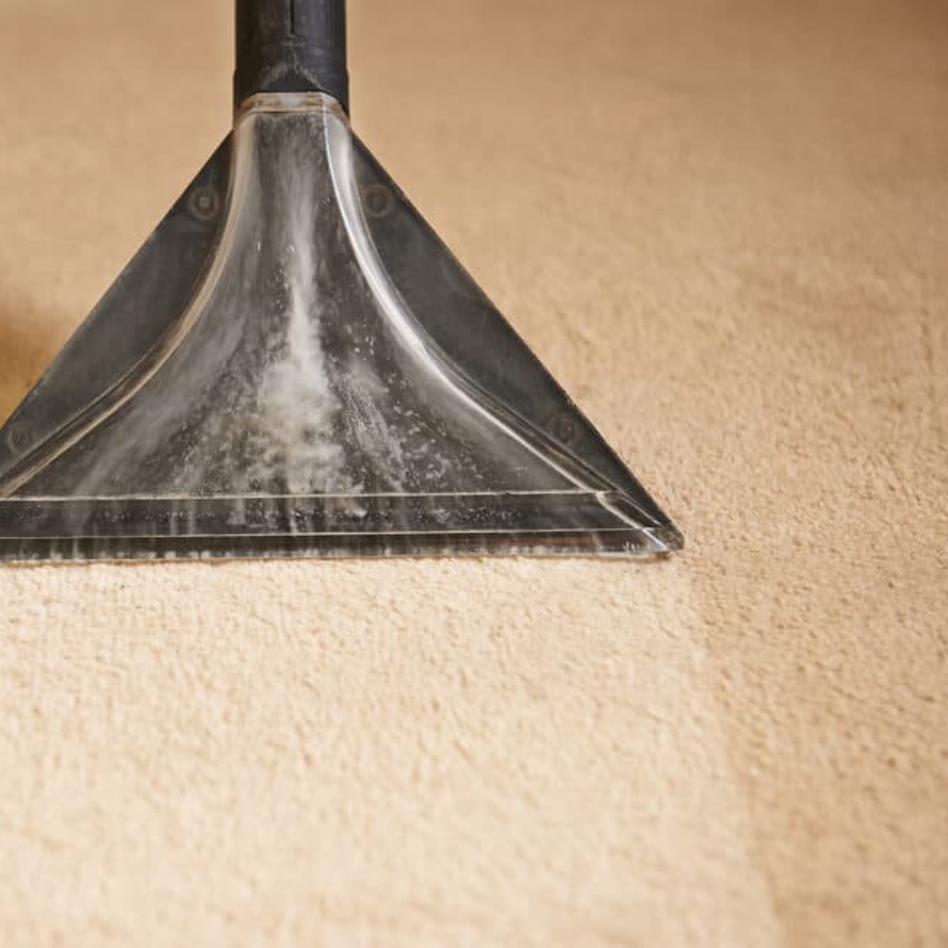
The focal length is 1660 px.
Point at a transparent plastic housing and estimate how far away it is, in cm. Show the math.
Position in the image: (295, 391)
Edge pixels: (10, 420), (556, 385)
Apparent size = √((556 − 10)² + (420 − 385)²) = 547 px
Real size ≈ 18.5 cm
Distance from the camera = focal length × real size / apparent size = 1660 × 18.5 / 547 = 56.1 cm
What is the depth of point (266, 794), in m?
0.468
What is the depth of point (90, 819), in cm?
46.2
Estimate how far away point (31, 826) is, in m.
0.459
